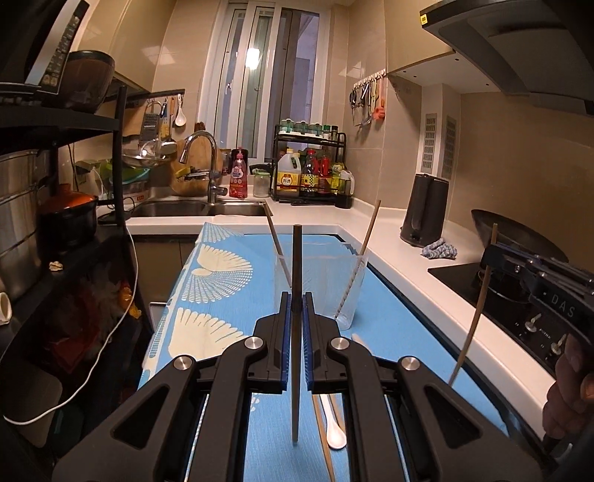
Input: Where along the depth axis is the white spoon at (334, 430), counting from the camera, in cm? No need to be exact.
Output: approximately 20cm
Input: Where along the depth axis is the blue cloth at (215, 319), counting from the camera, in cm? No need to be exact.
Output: approximately 38cm
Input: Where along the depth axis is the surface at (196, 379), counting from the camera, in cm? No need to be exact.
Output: approximately 6cm
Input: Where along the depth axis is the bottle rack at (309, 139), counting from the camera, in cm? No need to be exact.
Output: approximately 116cm
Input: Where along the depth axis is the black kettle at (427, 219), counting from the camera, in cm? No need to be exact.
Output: approximately 66cm
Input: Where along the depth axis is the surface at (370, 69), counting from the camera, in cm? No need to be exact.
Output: approximately 89cm
